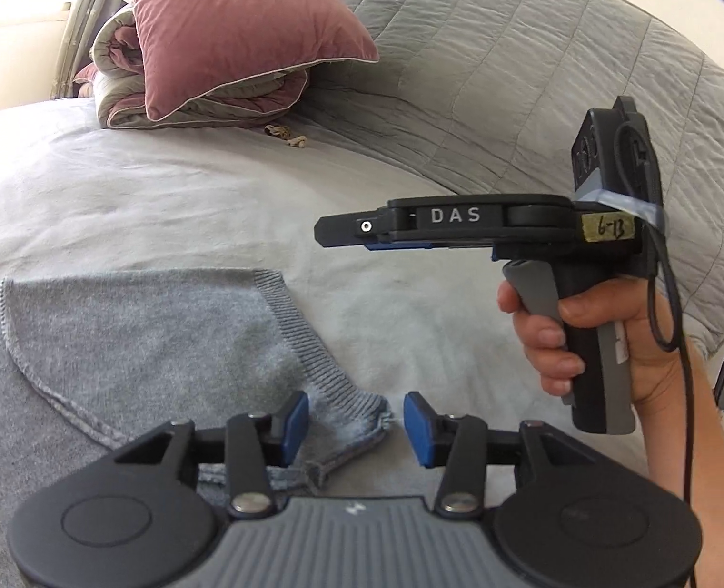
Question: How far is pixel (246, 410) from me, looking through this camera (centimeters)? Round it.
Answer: Maybe 15 cm.

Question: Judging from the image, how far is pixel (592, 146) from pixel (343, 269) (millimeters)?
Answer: 207 mm or so.

